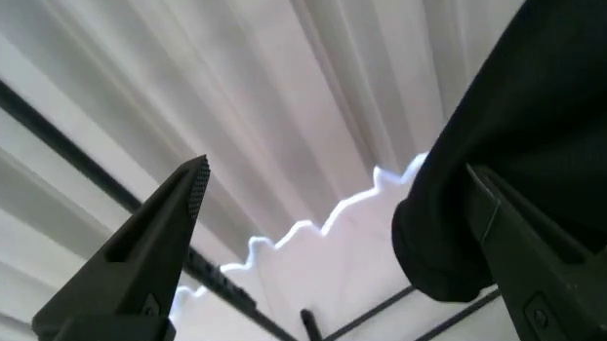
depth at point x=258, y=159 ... 1101 mm.
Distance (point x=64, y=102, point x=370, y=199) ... 1012 mm.
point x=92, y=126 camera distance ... 829 mm.
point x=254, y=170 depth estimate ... 1125 mm.
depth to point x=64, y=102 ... 775 mm.
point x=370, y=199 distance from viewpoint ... 1247 mm.
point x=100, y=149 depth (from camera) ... 869 mm.
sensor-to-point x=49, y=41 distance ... 706 mm.
